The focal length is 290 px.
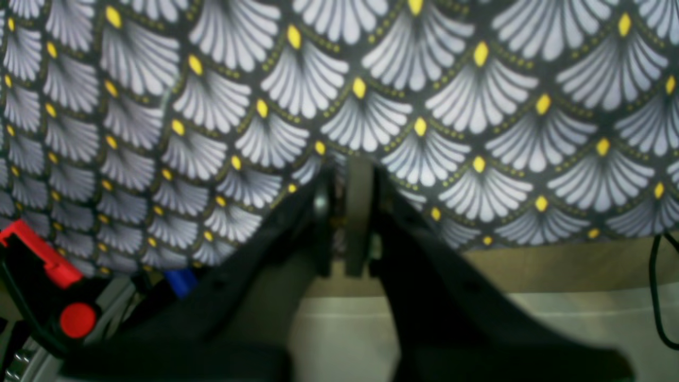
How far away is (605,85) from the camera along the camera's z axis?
8.7 centimetres

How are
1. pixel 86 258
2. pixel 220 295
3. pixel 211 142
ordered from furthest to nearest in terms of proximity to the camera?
1. pixel 86 258
2. pixel 211 142
3. pixel 220 295

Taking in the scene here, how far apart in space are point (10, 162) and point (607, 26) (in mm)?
258

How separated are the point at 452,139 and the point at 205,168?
0.103 meters

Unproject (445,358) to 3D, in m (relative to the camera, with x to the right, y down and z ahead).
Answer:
(0.015, 0.024, 0.042)

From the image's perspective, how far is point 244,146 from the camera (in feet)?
0.385

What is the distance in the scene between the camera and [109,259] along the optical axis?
183mm

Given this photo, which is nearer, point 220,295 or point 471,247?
point 220,295

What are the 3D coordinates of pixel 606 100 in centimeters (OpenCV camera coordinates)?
(8.2, -2.9, 8.9)

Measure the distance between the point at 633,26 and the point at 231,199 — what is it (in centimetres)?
15.4

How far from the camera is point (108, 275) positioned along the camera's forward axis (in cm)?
19.4

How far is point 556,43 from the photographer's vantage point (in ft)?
0.271

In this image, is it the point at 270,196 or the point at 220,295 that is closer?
the point at 220,295

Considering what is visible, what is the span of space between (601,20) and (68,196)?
0.238 meters

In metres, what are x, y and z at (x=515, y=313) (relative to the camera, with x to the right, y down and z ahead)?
(0.034, 0.024, 0.058)

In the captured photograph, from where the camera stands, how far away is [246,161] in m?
0.121

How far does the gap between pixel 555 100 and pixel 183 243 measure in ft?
0.592

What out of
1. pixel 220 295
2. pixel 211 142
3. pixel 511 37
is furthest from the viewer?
pixel 211 142

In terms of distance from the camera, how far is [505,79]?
0.090m

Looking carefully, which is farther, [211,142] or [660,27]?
[211,142]

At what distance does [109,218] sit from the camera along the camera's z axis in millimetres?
159

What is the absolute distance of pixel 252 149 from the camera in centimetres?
11.7

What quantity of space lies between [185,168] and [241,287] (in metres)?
0.089
